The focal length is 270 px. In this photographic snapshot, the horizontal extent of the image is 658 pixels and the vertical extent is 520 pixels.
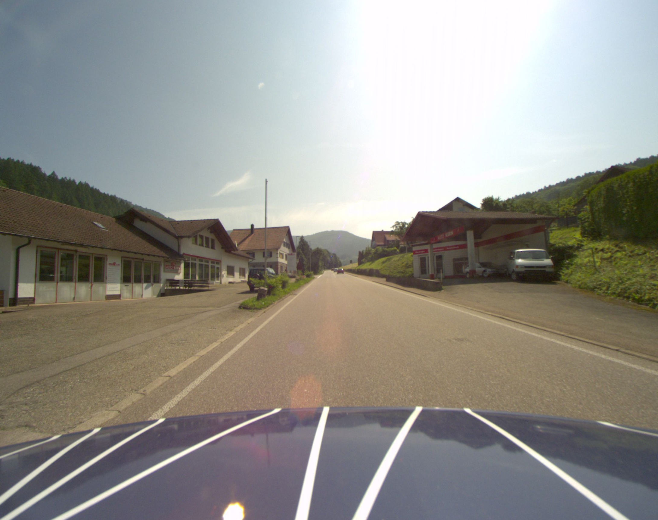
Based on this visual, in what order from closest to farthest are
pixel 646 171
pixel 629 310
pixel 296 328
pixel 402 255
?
1. pixel 296 328
2. pixel 629 310
3. pixel 646 171
4. pixel 402 255

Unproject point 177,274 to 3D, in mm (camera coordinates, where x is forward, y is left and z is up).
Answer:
(25521, 14173, -1376)

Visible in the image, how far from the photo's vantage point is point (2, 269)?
43.3ft

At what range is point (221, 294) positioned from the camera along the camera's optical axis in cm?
1944

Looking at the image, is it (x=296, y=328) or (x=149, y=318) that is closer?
(x=296, y=328)

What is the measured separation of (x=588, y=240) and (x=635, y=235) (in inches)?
306

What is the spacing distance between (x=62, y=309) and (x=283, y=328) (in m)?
12.6

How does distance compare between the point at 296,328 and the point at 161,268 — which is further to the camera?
the point at 161,268

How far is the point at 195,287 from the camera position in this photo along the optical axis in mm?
23709

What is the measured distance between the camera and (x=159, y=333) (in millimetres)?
7801

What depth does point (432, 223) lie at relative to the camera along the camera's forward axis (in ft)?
81.3

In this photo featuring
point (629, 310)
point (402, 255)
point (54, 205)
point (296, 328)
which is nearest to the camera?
point (296, 328)

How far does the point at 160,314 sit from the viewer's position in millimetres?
11236

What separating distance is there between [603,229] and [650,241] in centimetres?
563

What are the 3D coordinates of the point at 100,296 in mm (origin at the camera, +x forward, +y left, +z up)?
(17666, 14882, -2370)

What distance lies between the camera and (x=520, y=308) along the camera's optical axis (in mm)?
9326

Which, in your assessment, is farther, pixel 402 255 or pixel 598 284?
pixel 402 255

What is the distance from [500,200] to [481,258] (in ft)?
60.5

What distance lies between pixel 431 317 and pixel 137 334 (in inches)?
346

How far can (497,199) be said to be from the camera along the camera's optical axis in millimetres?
39838

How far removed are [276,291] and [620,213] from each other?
58.3 ft

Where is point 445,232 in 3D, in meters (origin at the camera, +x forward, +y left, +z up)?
(26.55, -11.16, 2.62)

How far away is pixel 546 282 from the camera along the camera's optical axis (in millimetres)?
15929
